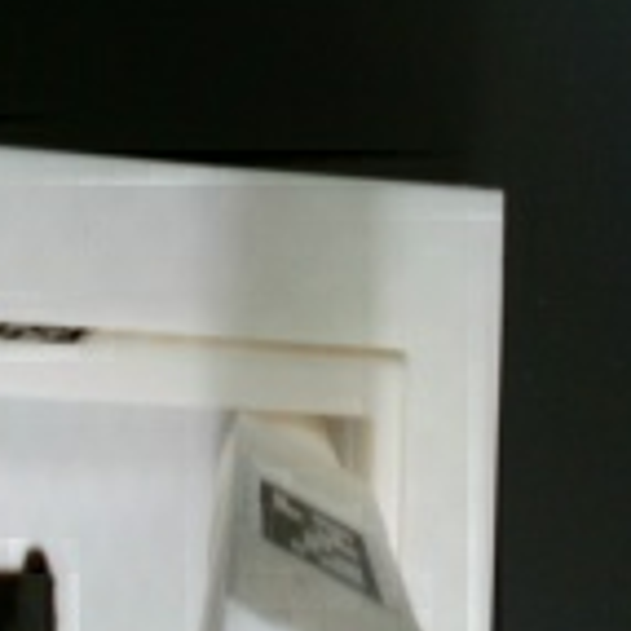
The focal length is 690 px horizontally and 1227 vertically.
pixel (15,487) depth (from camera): 0.170 m
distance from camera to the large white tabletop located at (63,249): 0.143 m
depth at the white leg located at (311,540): 0.117 m
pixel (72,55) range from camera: 0.167 m
